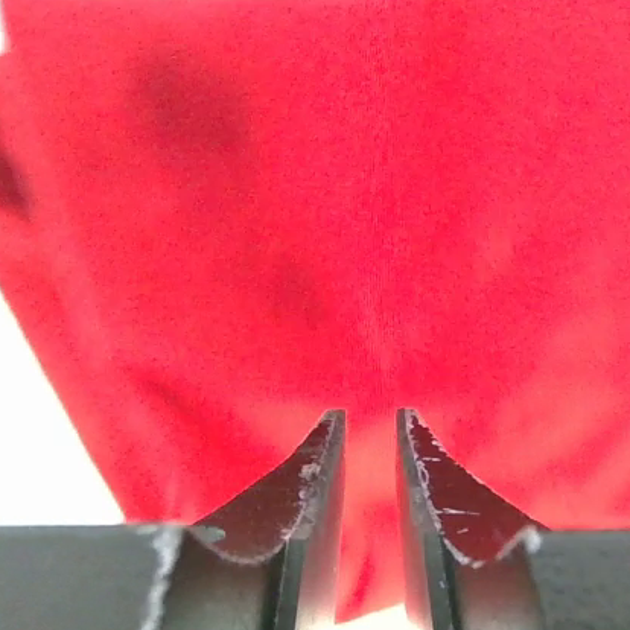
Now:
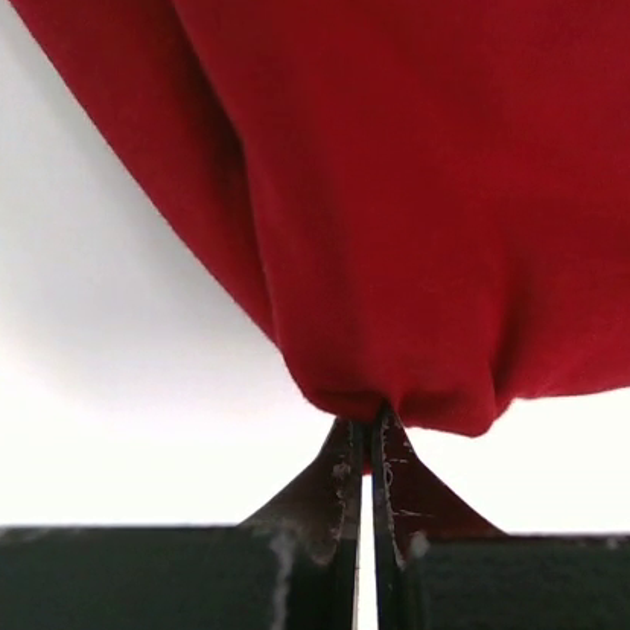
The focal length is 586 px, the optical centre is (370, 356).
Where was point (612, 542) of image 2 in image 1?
on the gripper
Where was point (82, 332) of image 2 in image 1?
out of view
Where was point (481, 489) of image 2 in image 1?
out of view
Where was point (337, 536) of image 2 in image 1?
on the gripper
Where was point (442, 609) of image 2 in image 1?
on the gripper
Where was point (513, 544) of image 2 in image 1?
on the gripper
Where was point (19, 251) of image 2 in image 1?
out of view
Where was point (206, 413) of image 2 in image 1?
out of view
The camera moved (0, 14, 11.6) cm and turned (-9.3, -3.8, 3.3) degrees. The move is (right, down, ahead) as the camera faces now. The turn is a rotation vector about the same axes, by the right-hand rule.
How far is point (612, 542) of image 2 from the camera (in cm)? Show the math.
In image 1: it moves with the camera, so can't triangulate
Estimated depth: about 3.2 cm
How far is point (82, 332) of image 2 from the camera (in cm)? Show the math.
In image 1: out of view, so can't triangulate
Estimated depth: about 15.9 cm
